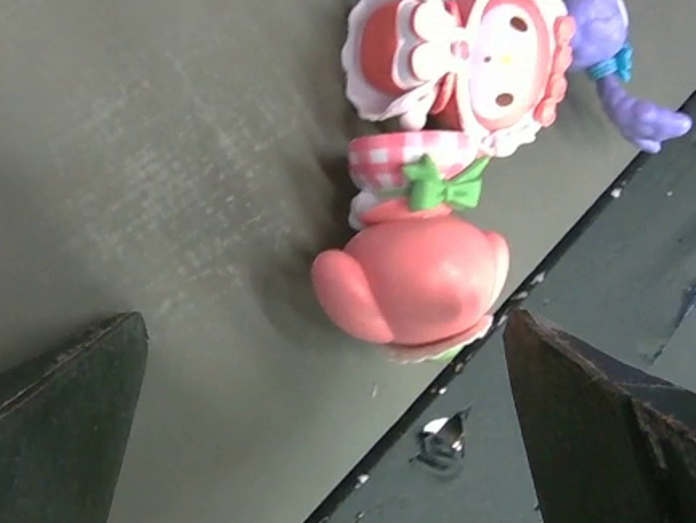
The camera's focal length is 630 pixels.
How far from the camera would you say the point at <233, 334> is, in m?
0.165
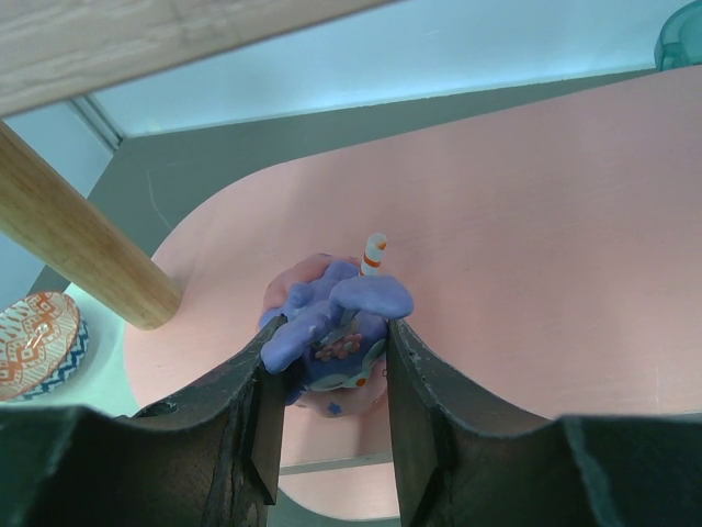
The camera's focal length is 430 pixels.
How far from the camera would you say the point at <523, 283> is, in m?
0.182
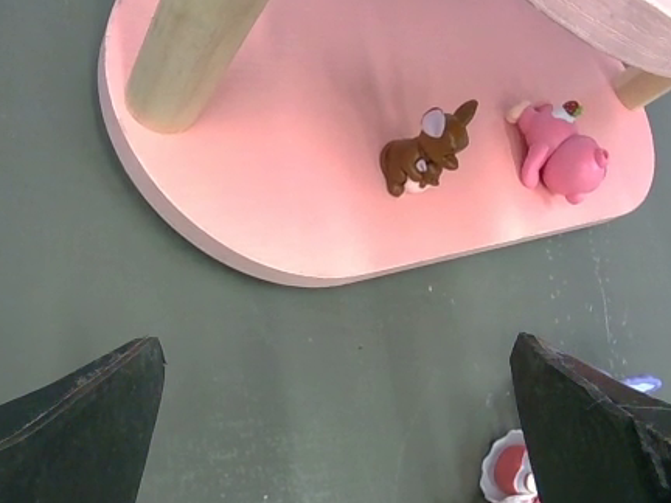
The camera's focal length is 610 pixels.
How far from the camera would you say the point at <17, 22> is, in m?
0.258
